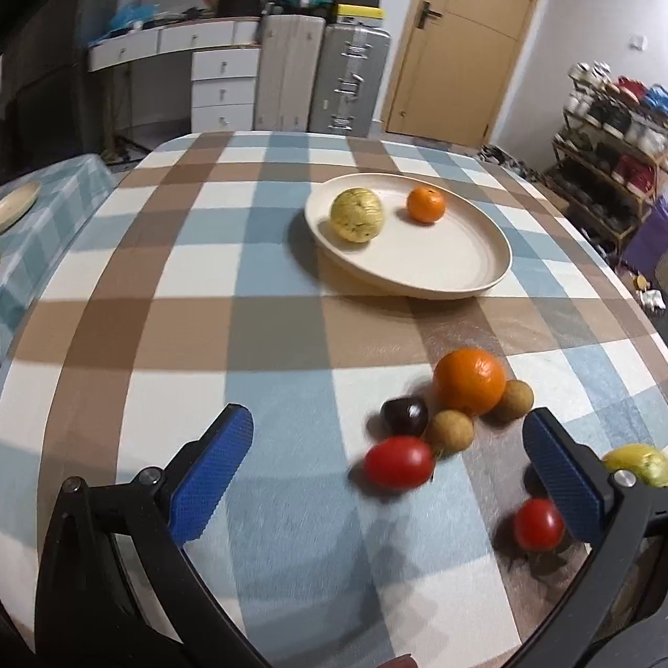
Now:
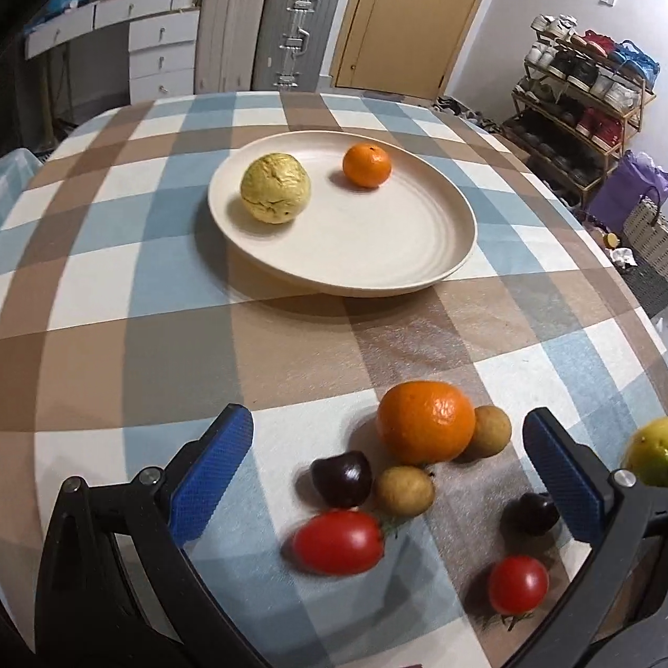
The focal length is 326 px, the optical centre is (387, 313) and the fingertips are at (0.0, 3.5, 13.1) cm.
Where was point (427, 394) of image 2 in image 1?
[472, 355]
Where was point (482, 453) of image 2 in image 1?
[511, 414]
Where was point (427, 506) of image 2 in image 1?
[468, 444]
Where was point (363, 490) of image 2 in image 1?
[421, 424]
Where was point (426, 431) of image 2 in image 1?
[470, 378]
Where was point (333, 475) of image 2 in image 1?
[399, 410]
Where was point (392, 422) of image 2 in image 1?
[445, 373]
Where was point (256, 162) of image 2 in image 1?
[344, 193]
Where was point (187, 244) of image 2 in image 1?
[283, 250]
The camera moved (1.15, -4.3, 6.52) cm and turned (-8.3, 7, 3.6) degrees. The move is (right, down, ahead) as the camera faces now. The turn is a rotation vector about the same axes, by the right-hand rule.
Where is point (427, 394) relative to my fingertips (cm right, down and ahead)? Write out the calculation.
In image 1: (472, 355)
Lens distortion: small
Corrected for the turn = (472, 355) rotated by (8.3, -7, -3.6) degrees = (431, 303)
Shift in y = 303 − 394 = -91 px
Pixels from centre = 303 − 313 = -10 px
Depth = (focal length × move down − pixels from centre × move ahead) ÷ shift = (326 × (-4.3) − (-10) × 6.52) ÷ (-91) = (-1401.8 − (-65.2)) ÷ (-91) = -1336.6 ÷ (-91) = 14.7 cm
Right of the camera ≈ 1.8 cm
Down from the camera ≈ 3.8 cm
From the fingertips = (right, down, depth) − fingertips = (1.8, 3.8, 14.7) − (0.0, 3.5, 13.1) = (1.8, 0.3, 1.6) cm
Would the fingertips close on that exact spot? maybe
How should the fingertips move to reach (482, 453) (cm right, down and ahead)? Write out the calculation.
In image 1: (511, 414)
Lens distortion: significant, but it mostly cancels in the depth
Corrected for the turn = (511, 414) rotated by (8.3, -7, -3.6) degrees = (468, 355)
Shift in y = 355 − 453 = -98 px
Pixels from centre = 355 − 313 = 42 px
Depth = (focal length × move down − pixels from centre × move ahead) ÷ shift = (326 × (-4.3) − 42 × 6.52) ÷ (-98) = (-1401.8 − 273.84) ÷ (-98) = -1675.64 ÷ (-98) = 17.1 cm
Right of the camera ≈ 5.5 cm
Down from the camera ≈ 8.1 cm
From the fingertips = (right, down, depth) − fingertips = (5.5, 8.1, 17.1) − (0.0, 3.5, 13.1) = (5.5, 4.6, 4.0) cm
Would the fingertips close on that exact spot? no
